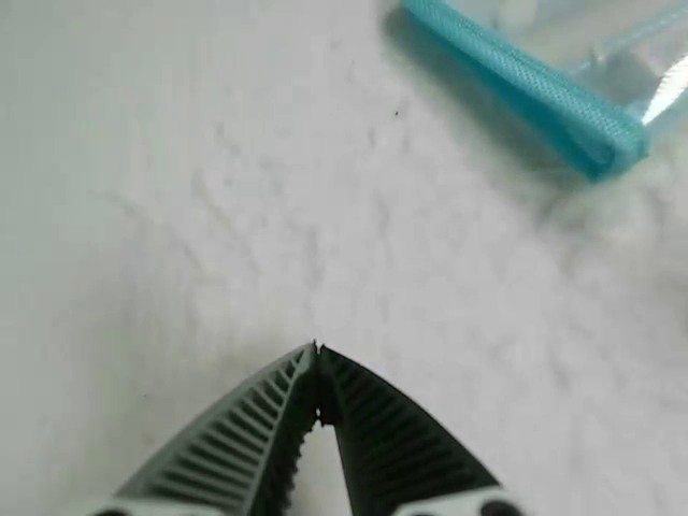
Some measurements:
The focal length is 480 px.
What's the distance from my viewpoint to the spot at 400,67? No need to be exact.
About 198 millimetres
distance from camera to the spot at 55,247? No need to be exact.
About 206 millimetres
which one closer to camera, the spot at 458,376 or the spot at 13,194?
The spot at 458,376
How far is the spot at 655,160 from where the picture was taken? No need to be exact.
About 161 millimetres
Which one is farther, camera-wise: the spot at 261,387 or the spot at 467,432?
The spot at 467,432
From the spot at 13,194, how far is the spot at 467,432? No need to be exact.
About 219 millimetres
